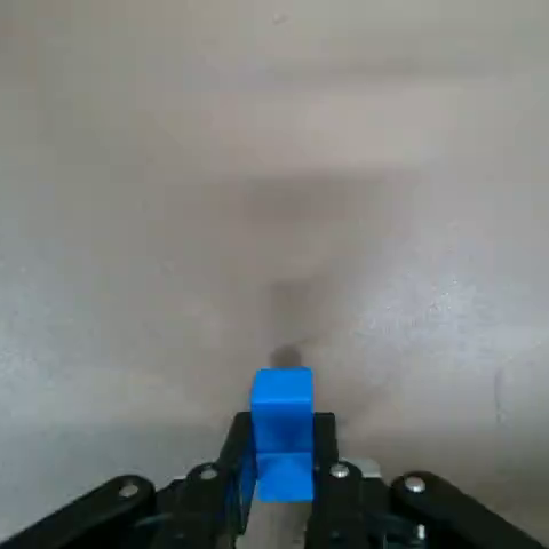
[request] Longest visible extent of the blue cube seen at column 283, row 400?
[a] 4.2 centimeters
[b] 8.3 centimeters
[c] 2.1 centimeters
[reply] [a] 4.2 centimeters
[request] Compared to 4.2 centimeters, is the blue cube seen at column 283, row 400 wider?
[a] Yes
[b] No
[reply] [b] No
